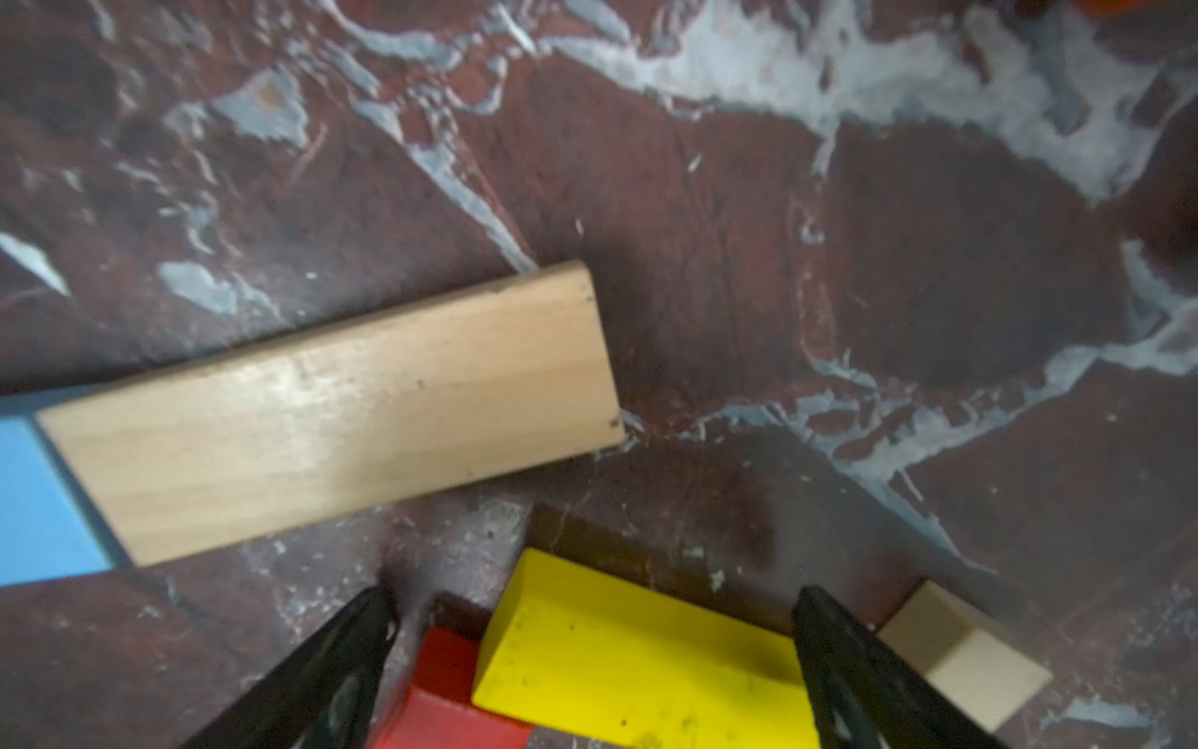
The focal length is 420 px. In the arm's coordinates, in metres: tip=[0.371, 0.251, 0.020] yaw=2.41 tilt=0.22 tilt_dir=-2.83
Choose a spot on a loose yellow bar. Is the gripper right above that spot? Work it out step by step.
Loose yellow bar: at (641, 661)
Spot straight below the gripper: (592, 607)
Gap right in the picture ≈ 0.010 m
Gap up in the picture ≈ -0.006 m
Picture right, in the arm's axes = (cos(yaw), sin(yaw)) = (cos(2.41), sin(2.41)) = (-0.744, 0.668)
Picture up, in the arm's axes = (-sin(yaw), cos(yaw)) = (-0.668, -0.744)
Move = gap right * picture right + gap up * picture up = 0.010 * (-0.744, 0.668) + (-0.006) * (-0.668, -0.744) = (-0.003, 0.011) m
Goal = tip + move = (0.371, 0.251) + (-0.003, 0.011) = (0.368, 0.262) m
Length of the move = sqrt((-0.003)^2 + 0.011^2) = 0.011 m
Lined up (within 0.02 m)? 0.011 < 0.02, so yes
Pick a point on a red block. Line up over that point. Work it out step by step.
Red block: at (448, 706)
Spot straight below the gripper: (592, 607)
Gap right in the picture ≈ -0.031 m
Gap up in the picture ≈ -0.015 m
Picture right, in the arm's axes = (cos(yaw), sin(yaw)) = (cos(2.41), sin(2.41)) = (-0.744, 0.668)
Picture up, in the arm's axes = (-sin(yaw), cos(yaw)) = (-0.668, -0.744)
Move = gap right * picture right + gap up * picture up = -0.031 * (-0.744, 0.668) + (-0.015) * (-0.668, -0.744) = (0.033, -0.010) m
Goal = tip + move = (0.371, 0.251) + (0.033, -0.010) = (0.404, 0.241) m
Length of the move = sqrt(0.033^2 + (-0.010)^2) = 0.034 m
Lined up before moving (within 0.02 m)? 0.034 >= 0.02, so no
